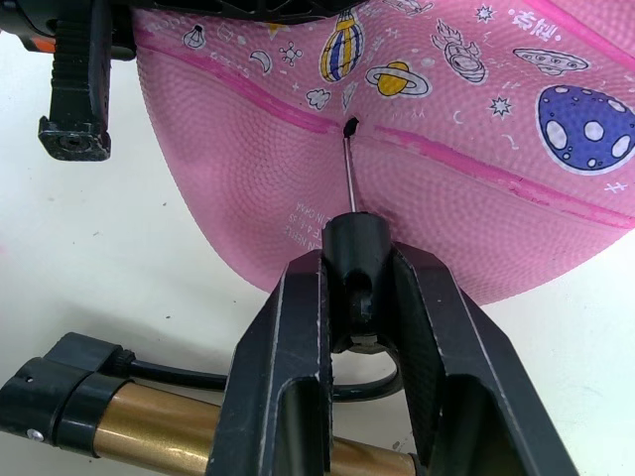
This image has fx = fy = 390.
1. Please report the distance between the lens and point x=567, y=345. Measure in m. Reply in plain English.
The depth of point x=567, y=345 is 0.202 m.
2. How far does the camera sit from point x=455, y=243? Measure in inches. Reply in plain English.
The depth of point x=455, y=243 is 4.1 in.
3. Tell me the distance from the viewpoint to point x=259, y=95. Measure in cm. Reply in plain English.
From the lens, point x=259, y=95 is about 12.2 cm away.
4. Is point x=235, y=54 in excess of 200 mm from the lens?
no
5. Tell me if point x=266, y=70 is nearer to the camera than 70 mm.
no
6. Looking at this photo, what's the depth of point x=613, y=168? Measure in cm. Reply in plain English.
Measured from the camera, point x=613, y=168 is 9.5 cm away.
